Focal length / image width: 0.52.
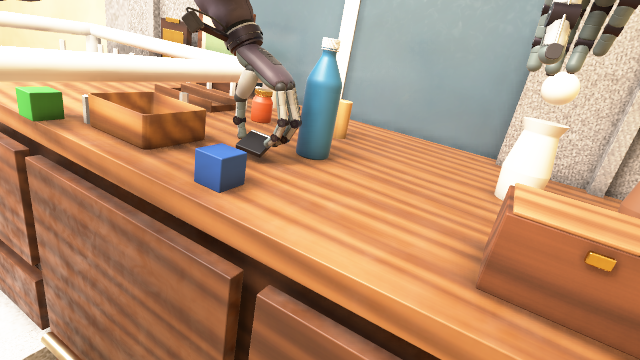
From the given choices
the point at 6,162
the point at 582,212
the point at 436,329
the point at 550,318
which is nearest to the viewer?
the point at 436,329

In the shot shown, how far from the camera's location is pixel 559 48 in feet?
0.756

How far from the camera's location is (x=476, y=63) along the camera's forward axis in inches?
36.95

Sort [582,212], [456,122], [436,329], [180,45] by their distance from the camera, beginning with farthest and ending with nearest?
[180,45] → [456,122] → [582,212] → [436,329]

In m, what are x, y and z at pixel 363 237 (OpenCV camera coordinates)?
(0.053, 0.070, 0.418)

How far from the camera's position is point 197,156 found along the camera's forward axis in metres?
0.464

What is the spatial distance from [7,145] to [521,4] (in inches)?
46.40

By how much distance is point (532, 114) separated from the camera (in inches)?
32.42

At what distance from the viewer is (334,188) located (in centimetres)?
54.8

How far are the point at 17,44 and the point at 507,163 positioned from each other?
3.101 meters

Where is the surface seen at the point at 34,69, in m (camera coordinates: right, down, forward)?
(-0.434, -0.168, 0.521)

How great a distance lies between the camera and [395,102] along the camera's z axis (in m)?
1.074

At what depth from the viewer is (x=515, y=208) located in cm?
32.7

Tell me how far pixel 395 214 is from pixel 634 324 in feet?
0.880

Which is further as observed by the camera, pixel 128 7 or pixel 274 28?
pixel 128 7

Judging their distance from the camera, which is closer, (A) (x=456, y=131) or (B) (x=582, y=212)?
(B) (x=582, y=212)

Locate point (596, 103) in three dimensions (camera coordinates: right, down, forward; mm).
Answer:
(612, -169, 760)

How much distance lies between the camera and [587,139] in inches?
30.81

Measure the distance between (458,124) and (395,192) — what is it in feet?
1.754

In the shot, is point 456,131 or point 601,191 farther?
point 456,131

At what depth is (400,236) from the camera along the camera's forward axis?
0.437 meters

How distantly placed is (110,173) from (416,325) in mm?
474

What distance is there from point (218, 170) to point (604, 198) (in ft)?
2.736
